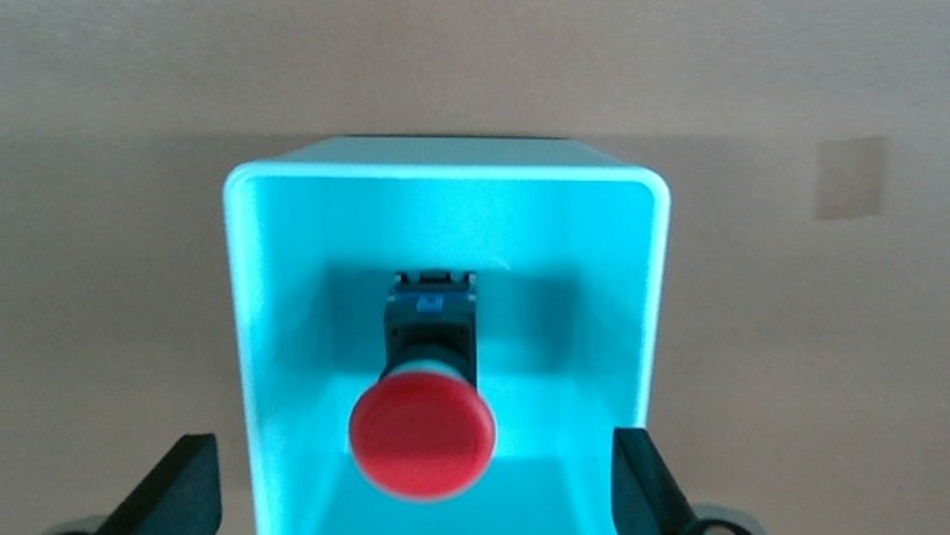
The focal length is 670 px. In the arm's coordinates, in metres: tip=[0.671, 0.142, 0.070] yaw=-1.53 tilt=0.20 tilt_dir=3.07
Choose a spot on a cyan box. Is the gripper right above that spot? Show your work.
Cyan box: pixel (260, 343)
Spot straight below the gripper: (421, 430)
Offset right in the picture ≈ -0.042 m
Offset up in the picture ≈ 0.020 m
Picture right, in the arm's axes = (cos(yaw), sin(yaw)) = (cos(-1.53), sin(-1.53)) = (0.041, -0.999)
Picture up, in the arm's axes = (-sin(yaw), cos(yaw)) = (0.999, 0.041)
Move = offset right * picture right + offset up * picture up = -0.042 * (0.041, -0.999) + 0.020 * (0.999, 0.041) = (0.018, 0.043) m
Goal = tip + move = (0.671, 0.142) + (0.018, 0.043) = (0.689, 0.185) m
Length of the move = sqrt(0.018^2 + 0.043^2) = 0.047 m
Lined up (within 0.02 m)? 0.047 >= 0.02, so no
